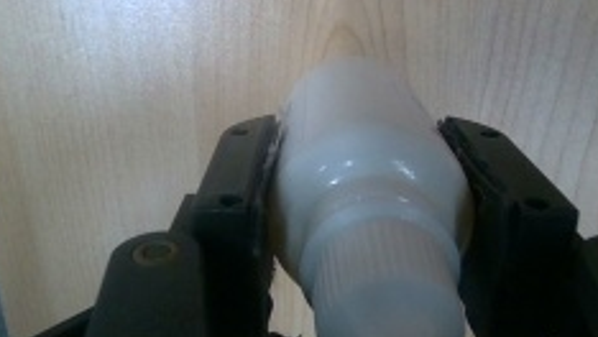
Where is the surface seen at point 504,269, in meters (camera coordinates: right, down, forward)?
(0.028, 0.014, 0.077)

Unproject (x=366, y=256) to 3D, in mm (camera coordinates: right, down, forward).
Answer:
(8, 11, 70)

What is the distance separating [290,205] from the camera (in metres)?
0.083

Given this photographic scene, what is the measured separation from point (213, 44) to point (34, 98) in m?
0.060

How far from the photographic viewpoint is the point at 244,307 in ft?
0.259

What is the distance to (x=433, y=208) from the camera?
7.8 cm

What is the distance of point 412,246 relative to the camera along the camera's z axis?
0.071m

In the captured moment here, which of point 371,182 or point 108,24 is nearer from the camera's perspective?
point 371,182

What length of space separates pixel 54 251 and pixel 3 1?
8.8cm

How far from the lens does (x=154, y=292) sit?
0.215 ft

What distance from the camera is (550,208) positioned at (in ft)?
0.248

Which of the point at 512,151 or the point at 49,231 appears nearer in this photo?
the point at 512,151

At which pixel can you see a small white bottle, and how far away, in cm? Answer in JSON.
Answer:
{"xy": [371, 218], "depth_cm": 7.5}

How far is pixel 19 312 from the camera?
212mm

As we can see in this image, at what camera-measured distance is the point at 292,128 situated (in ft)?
0.309

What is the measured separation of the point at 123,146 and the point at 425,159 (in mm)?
125

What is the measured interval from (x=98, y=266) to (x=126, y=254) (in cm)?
14.1

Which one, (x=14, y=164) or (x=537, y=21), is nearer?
(x=537, y=21)
